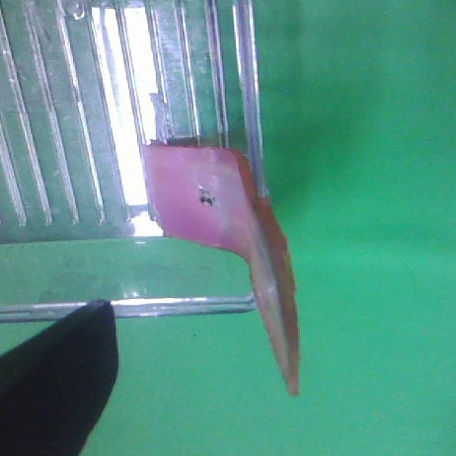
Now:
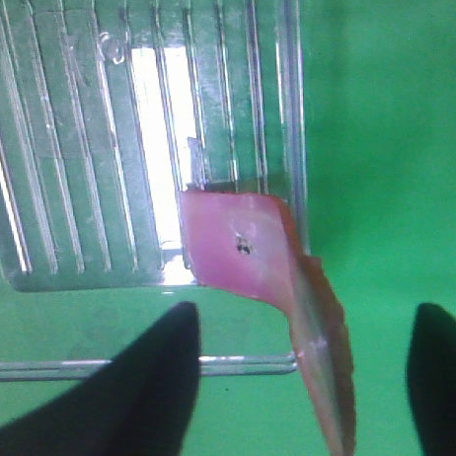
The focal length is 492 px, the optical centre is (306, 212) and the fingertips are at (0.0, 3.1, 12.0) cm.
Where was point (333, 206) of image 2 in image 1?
[290, 160]
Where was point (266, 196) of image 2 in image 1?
[226, 150]
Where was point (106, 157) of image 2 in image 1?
[70, 111]
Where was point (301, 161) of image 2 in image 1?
[256, 114]
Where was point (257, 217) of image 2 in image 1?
[218, 170]
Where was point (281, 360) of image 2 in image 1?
[242, 300]
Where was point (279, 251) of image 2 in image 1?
[240, 202]
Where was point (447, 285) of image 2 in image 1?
[398, 235]
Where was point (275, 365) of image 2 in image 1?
[237, 305]
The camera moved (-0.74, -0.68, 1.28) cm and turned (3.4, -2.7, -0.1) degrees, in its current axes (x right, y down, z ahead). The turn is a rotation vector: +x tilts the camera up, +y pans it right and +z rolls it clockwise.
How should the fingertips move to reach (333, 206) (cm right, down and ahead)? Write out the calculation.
Same point in image 1: (290, 160)
Lens distortion: small
With the camera's turn undone = (290, 160) rotated by (-3.4, 2.7, 0.1) degrees = (313, 189)
Disparity in x = 313 - 333 = -20 px
Pixels from centre = 313 - 306 = 7 px
Depth = (focal length * move right - pixels from centre * move ahead) / disparity = (492 * (-0.74) - 7 * 1.28) / (-20) = (-364.08 - 8.96) / (-20) = -373.04 / (-20) = 18.7 cm
Right of the camera = (x - centre x) * depth / focal length = (333 - 306) * 18.7 / 492 = 1.0 cm
Down from the camera = (y - centre y) * depth / focal length = (206 - 212) * 18.7 / 492 = -0.2 cm
Offset = (right, down, depth) - fingertips = (1.0, -0.2, 18.7) - (0.0, 3.1, 12.0) = (1.0, -3.3, 6.7) cm
Is that point where the fingertips would close? no
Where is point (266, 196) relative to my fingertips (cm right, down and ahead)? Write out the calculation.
Same point in image 1: (226, 150)
Lens distortion: small
With the camera's turn undone = (226, 150) rotated by (-3.4, 2.7, 0.1) degrees = (250, 180)
Disparity in x = 250 - 266 = -16 px
Pixels from centre = 250 - 306 = -56 px
Depth = (focal length * move right - pixels from centre * move ahead) / disparity = (492 * (-0.74) - (-56) * 1.28) / (-16) = (-364.08 - (-71.68)) / (-16) = -292.4 / (-16) = 18.3 cm
Right of the camera = (x - centre x) * depth / focal length = (266 - 306) * 18.3 / 492 = -1.5 cm
Down from the camera = (y - centre y) * depth / focal length = (196 - 212) * 18.3 / 492 = -0.6 cm
Offset = (right, down, depth) - fingertips = (-1.5, -0.6, 18.3) - (0.0, 3.1, 12.0) = (-1.5, -3.7, 6.3) cm
Is that point where the fingertips would close? no
